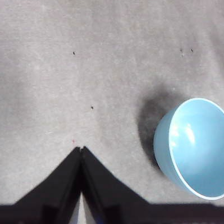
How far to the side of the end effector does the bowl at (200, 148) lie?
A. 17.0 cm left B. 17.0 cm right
B

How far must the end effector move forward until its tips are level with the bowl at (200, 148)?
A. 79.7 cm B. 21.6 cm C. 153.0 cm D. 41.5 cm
B

